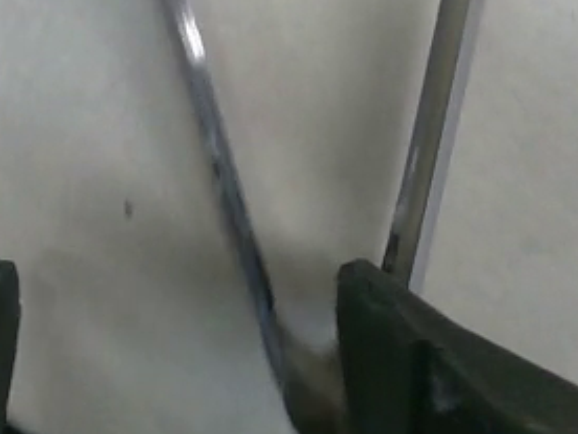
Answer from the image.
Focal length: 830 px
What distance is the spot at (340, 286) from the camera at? ~15.9 centimeters.
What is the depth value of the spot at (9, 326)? ~13.7 centimeters.
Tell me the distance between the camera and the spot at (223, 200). ~15.9 centimeters.
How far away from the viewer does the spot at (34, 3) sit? ~14.5 centimeters.
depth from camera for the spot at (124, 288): ~16.4 centimeters.
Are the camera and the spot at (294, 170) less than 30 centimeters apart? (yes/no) Yes.
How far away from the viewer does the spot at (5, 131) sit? ~15.2 centimeters.
